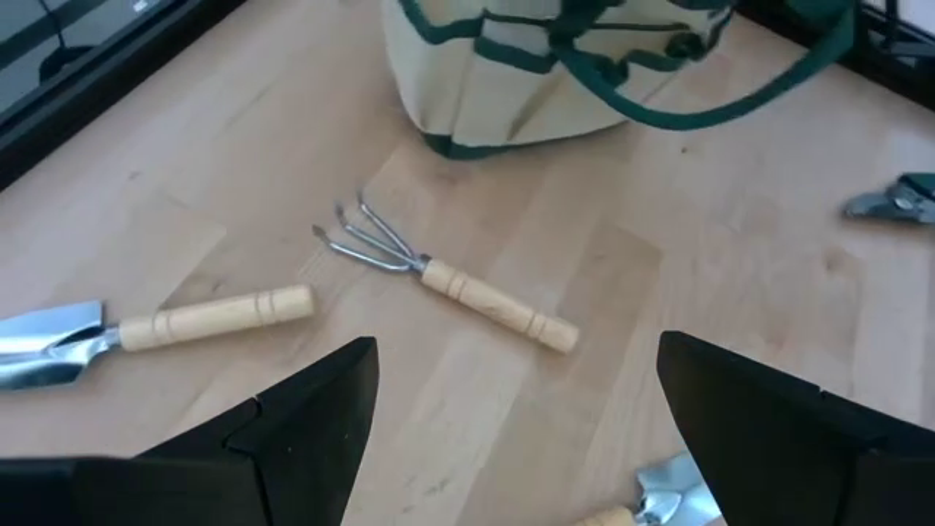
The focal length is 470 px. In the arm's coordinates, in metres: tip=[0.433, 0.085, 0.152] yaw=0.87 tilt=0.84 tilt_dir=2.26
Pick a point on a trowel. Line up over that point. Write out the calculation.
Trowel: at (53, 338)
Going straight down, the gripper lands at: (434, 437)
Error right in the picture ≈ -0.186 m
Error up in the picture ≈ 0.039 m
Picture right, in the arm's axes = (cos(yaw), sin(yaw)) = (cos(0.87), sin(0.87)) = (0.645, 0.764)
Picture up, in the arm's axes = (-sin(yaw), cos(yaw)) = (-0.764, 0.645)
Move = error right × picture right + error up × picture up = -0.186 × (0.645, 0.764) + 0.039 × (-0.764, 0.645) = (-0.150, -0.117) m
Target = tip + move = (0.433, 0.085) + (-0.150, -0.117) = (0.283, -0.032) m
Distance to move = √((-0.150)² + (-0.117)²) = 0.190 m
Already lined up (within 0.02 m)? 0.190 ≥ 0.02, so no
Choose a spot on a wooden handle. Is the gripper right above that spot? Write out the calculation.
Wooden handle: at (446, 279)
Going straight down, the gripper lands at: (434, 437)
Error right in the picture ≈ 0.001 m
Error up in the picture ≈ 0.083 m
Picture right, in the arm's axes = (cos(yaw), sin(yaw)) = (cos(0.87), sin(0.87)) = (0.645, 0.764)
Picture up, in the arm's axes = (-sin(yaw), cos(yaw)) = (-0.764, 0.645)
Move = error right × picture right + error up × picture up = 0.001 × (0.645, 0.764) + 0.083 × (-0.764, 0.645) = (-0.063, 0.054) m
Target = tip + move = (0.433, 0.085) + (-0.063, 0.054) = (0.370, 0.139) m
Distance to move = √((-0.063)² + 0.054²) = 0.083 m
Lined up (within 0.02 m)? 0.083 ≥ 0.02, so no
